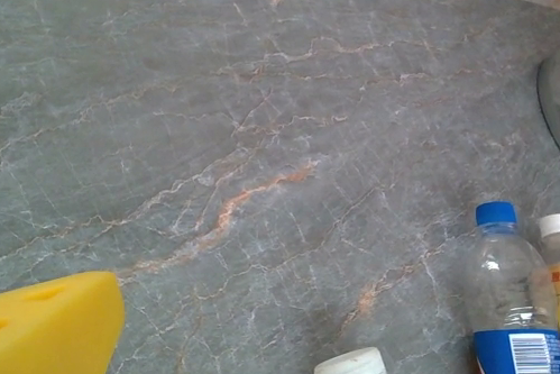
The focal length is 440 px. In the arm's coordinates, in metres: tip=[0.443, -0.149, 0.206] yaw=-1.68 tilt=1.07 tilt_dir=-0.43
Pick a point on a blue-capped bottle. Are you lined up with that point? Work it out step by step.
Blue-capped bottle: pixel (511, 292)
Where the gripper would land if lowered vertically: (171, 350)
Gap right in the image ~ 0.215 m
Gap up in the image ~ 0.040 m
Image right, in the arm's axes = (cos(yaw), sin(yaw)) = (cos(-1.68), sin(-1.68)) = (-0.109, -0.994)
Image up, in the arm's axes = (-sin(yaw), cos(yaw)) = (0.994, -0.109)
Move = gap right * image right + gap up * image up = 0.215 * (-0.109, -0.994) + 0.040 * (0.994, -0.109) = (0.016, -0.218) m
New position = tip + move = (0.443, -0.149) + (0.016, -0.218) = (0.459, -0.367) m
Length of the move = sqrt(0.016**2 + (-0.218)**2) = 0.219 m
Lined up (within 0.02 m)? 0.219 >= 0.02, so no
